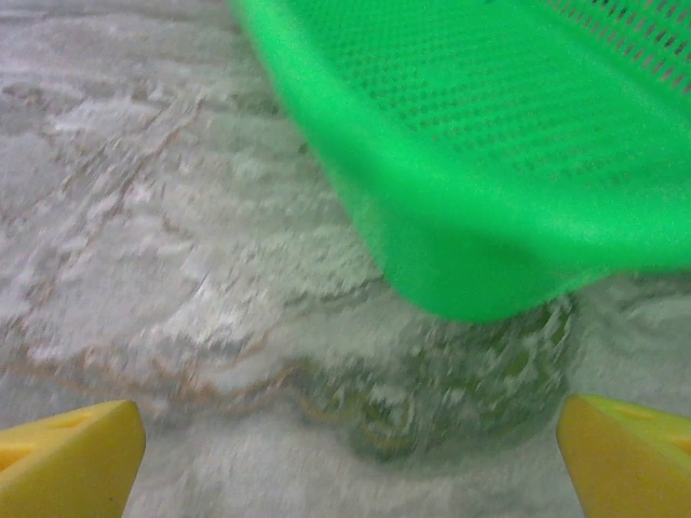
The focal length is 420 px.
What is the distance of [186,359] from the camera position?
147mm

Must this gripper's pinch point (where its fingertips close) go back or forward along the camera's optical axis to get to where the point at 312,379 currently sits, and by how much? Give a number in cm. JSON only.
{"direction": "forward", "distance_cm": 5.1}

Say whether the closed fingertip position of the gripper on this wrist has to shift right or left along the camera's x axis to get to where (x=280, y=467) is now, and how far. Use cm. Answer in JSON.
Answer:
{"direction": "left", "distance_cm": 2.1}

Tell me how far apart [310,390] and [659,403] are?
0.119m

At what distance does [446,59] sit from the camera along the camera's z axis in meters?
0.265

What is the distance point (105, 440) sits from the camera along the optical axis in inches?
3.20

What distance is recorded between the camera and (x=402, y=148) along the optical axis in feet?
0.217

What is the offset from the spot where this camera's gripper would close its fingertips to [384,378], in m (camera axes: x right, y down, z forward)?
(0.012, 0.006, 0.052)

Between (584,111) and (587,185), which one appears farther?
(584,111)

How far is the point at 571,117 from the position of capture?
0.759 ft

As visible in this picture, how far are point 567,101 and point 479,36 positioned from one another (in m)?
0.085

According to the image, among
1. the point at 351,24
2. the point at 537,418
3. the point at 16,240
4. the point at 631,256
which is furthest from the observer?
the point at 351,24

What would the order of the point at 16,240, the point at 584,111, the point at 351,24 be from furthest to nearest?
the point at 351,24 → the point at 584,111 → the point at 16,240

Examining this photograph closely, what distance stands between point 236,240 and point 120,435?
0.104 metres

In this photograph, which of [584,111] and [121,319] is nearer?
[121,319]

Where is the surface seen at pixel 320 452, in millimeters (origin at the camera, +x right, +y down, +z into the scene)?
(-8, 60, 130)

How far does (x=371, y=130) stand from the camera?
6.8 cm

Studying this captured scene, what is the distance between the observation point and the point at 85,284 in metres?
0.164

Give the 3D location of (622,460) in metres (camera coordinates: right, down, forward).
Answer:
(0.049, 0.036, 0.074)

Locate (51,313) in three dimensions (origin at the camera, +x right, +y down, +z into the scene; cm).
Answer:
(-11.1, 2.0, 15.6)

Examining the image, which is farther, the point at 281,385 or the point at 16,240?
the point at 16,240

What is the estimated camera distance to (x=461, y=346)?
0.153 meters

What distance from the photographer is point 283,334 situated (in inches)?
6.07

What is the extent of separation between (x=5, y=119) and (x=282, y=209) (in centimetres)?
16.7

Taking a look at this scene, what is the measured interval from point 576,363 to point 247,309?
122 millimetres

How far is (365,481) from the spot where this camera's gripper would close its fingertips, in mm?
45

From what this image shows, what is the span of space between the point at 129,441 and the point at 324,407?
6.4 centimetres
